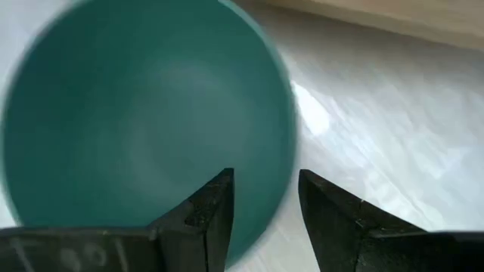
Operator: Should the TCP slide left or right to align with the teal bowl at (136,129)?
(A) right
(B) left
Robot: (B)
